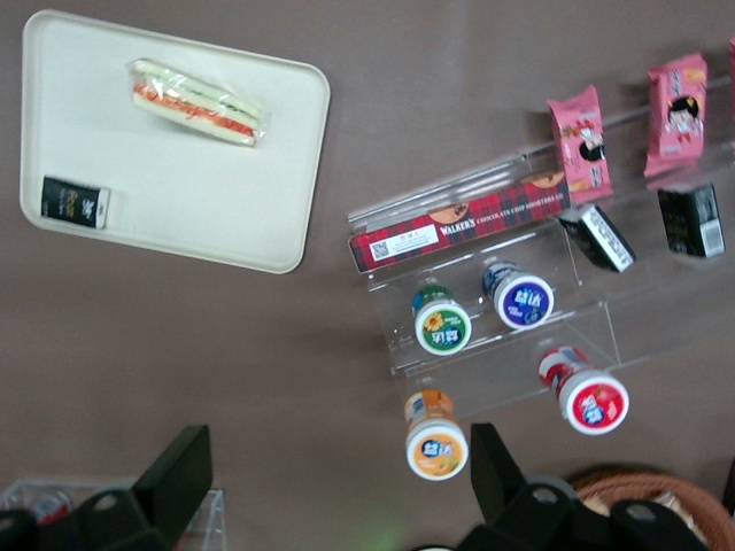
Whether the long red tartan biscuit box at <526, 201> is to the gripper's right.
Yes
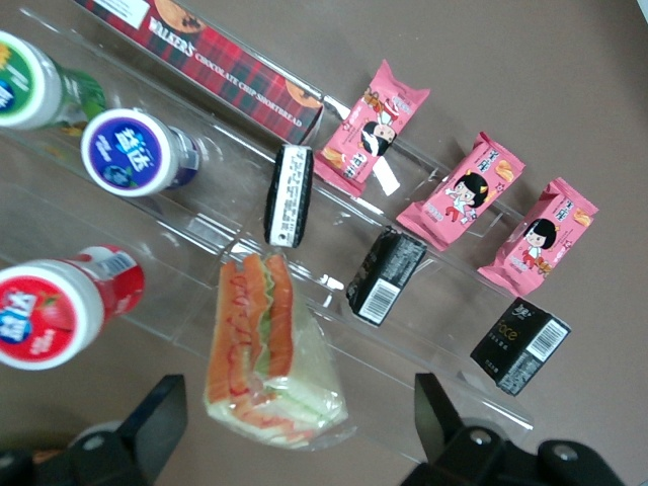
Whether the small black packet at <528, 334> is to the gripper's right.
Yes
